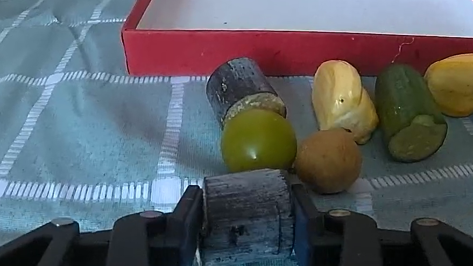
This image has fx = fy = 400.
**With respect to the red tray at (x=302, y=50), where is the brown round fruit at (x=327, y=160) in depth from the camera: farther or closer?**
closer

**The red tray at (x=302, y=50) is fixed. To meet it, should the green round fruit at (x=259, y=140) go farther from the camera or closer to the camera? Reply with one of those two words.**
farther

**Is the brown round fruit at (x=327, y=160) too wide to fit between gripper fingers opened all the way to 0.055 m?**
no

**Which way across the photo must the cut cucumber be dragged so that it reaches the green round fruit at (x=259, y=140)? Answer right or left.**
left

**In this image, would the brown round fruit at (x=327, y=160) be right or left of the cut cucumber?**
left

